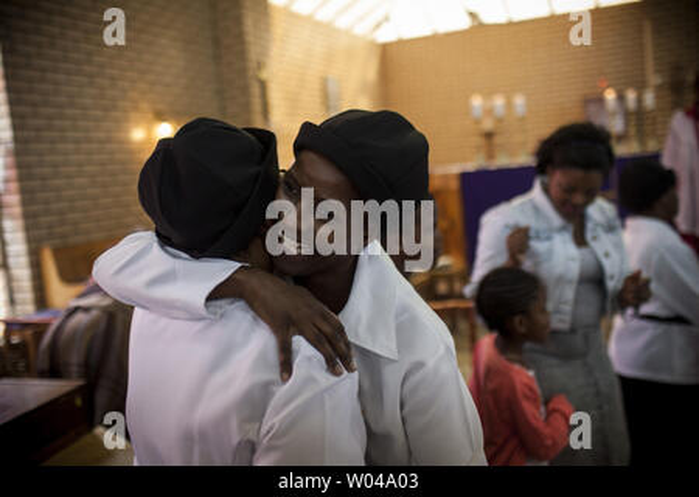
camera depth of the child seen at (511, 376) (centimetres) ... 239
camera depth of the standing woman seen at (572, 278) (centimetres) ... 279
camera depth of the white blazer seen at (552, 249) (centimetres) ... 281
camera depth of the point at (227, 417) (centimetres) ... 140
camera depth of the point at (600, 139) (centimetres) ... 272
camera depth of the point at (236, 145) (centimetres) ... 149
